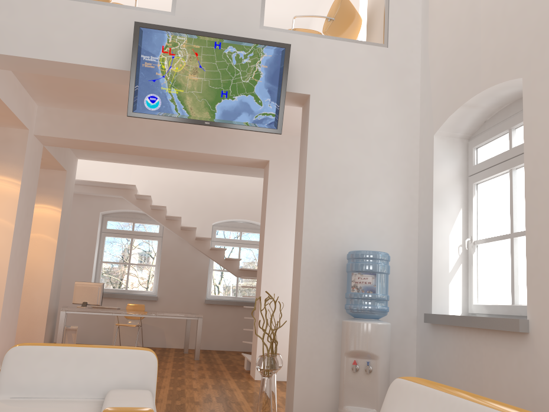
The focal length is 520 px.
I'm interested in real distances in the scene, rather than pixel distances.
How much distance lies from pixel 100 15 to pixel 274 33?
162 cm

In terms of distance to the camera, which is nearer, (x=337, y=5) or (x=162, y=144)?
(x=337, y=5)

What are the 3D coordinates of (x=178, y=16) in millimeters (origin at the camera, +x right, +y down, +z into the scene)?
(-899, -1779, 4937)

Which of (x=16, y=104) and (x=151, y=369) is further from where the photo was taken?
(x=16, y=104)

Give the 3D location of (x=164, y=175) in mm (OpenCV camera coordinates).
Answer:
(-2325, -641, 11085)

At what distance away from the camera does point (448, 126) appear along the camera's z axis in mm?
4698

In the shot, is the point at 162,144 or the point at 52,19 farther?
the point at 162,144

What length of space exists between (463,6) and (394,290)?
101 inches

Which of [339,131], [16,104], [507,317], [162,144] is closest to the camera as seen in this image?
[507,317]

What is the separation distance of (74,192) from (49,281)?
2.19 meters

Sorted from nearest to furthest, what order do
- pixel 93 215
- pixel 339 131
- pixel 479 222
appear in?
pixel 479 222
pixel 339 131
pixel 93 215

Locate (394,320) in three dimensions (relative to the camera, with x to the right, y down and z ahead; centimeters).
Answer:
(110, 105, 478)

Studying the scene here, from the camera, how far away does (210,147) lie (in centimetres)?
729

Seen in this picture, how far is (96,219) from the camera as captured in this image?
10695 millimetres

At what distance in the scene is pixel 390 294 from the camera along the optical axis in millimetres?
4819

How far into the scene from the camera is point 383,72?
5200 millimetres

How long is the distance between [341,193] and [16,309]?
15.4 feet

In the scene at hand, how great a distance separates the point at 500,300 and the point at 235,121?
2883mm

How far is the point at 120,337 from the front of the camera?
9934 mm

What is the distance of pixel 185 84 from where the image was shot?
4682 mm

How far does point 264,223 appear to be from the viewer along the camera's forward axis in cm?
730

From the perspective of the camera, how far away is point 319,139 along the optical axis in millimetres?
4965

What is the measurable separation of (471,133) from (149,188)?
7605 millimetres
